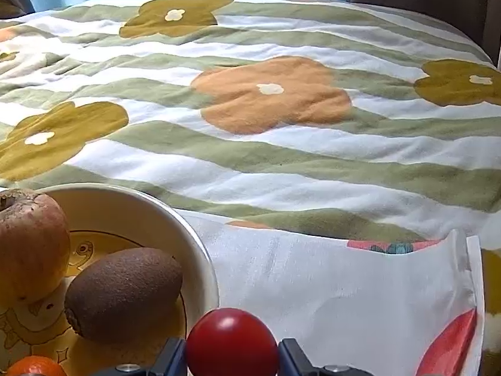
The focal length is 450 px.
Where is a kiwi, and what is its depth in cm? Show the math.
Position in the image: (124, 292)
Endpoints: (64, 314), (183, 279)
Size in the image = √((183 − 64)² + (314 − 279)²) = 124 px
Physical size ≈ 6.4 cm
Distance = focal length × physical size ÷ size in the image = 450 × 6.4 ÷ 124 = 23.2 cm
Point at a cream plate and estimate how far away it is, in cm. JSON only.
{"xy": [204, 265], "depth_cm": 22.8}
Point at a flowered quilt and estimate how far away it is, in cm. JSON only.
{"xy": [251, 72], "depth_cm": 79.3}
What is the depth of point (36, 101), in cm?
83.7
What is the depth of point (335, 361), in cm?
22.2
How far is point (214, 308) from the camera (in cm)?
20.9
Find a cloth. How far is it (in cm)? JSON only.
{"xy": [341, 283], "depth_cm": 25.6}
